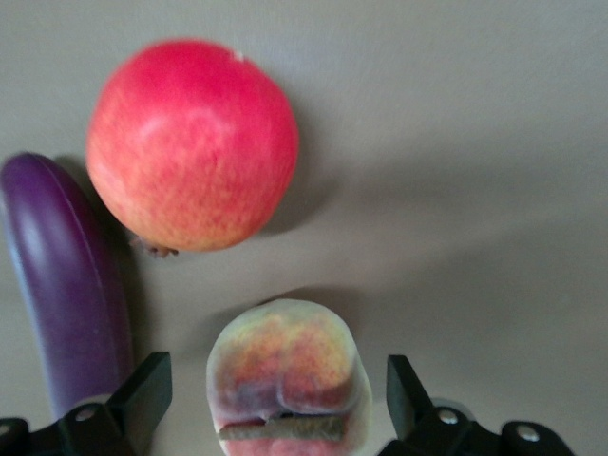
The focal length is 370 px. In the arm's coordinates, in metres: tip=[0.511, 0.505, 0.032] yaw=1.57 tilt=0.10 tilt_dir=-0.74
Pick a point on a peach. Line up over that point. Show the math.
Peach: pixel (290, 391)
Going straight down, the gripper lands at: (282, 363)
Offset right in the picture ~ 0.007 m
Offset up in the picture ~ 0.003 m
Picture right, in the arm's axes = (cos(yaw), sin(yaw)) = (cos(1.57), sin(1.57)) = (0.001, 1.000)
Picture up, in the arm's axes = (-sin(yaw), cos(yaw)) = (-1.000, 0.001)
Move = offset right * picture right + offset up * picture up = 0.007 * (0.001, 1.000) + 0.003 * (-1.000, 0.001) = (-0.003, 0.007) m
New position = tip + move = (0.511, 0.505) + (-0.003, 0.007) = (0.508, 0.512) m
Distance to move = sqrt((-0.003)**2 + 0.007**2) = 0.008 m
Already lined up (within 0.02 m)? 0.008 < 0.02, so yes
